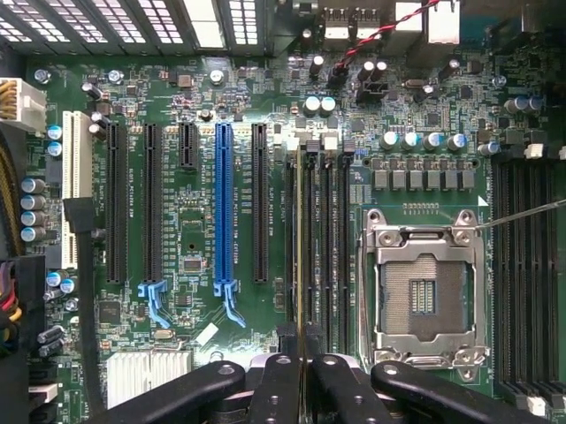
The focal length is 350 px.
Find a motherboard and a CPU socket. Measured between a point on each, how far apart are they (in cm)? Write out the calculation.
Motherboard: at (194, 221), depth ≈ 20.2 cm
CPU socket: at (424, 291), depth ≈ 20.3 cm
Difference in the image plane ≈ 14.1 cm
Depth difference = 20.3 - 20.2 = 0.1 cm
Straight-line distance = √(difference in the image plane² + depth difference²) = √(14.1² + 0.1²) = 14.1 cm
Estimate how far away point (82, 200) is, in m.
0.182
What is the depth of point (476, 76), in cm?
21.0
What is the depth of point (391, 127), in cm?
20.7
